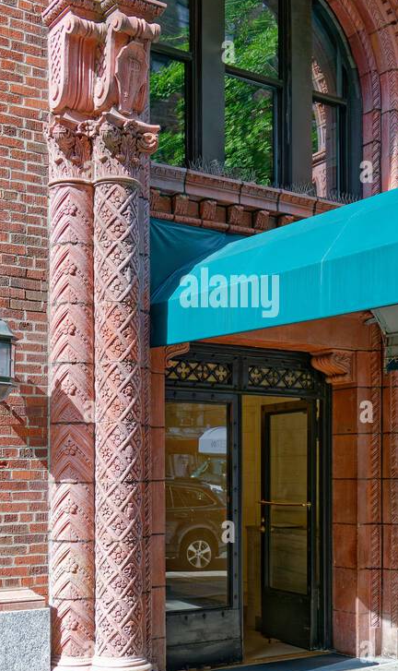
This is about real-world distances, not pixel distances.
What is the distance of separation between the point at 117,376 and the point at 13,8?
122 inches

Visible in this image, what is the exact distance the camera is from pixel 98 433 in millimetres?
7712

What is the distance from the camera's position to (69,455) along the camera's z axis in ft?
25.2

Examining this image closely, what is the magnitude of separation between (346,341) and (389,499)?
5.46 feet

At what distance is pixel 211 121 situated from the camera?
9.17 metres

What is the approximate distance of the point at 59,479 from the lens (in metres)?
7.68

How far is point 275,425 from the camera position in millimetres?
10658

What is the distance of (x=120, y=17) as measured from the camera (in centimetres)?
775

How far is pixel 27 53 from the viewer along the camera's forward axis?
26.2 feet

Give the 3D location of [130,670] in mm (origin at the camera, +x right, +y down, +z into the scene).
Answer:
(-523, 2555, 7461)

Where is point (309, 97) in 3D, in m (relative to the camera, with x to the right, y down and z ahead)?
(1.13, -2.43, 9.93)

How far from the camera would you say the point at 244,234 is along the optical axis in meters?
9.21

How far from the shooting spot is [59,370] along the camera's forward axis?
7.77 meters

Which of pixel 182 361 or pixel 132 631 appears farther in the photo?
pixel 182 361

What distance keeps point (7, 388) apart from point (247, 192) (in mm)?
3179

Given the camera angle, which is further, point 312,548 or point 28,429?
point 312,548

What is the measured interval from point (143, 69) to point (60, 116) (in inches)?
30.9

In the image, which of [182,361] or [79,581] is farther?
[182,361]

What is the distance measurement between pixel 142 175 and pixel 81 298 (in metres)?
1.14

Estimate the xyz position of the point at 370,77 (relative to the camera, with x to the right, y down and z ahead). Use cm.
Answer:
(185, -278, 1044)

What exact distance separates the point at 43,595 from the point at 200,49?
16.8 ft
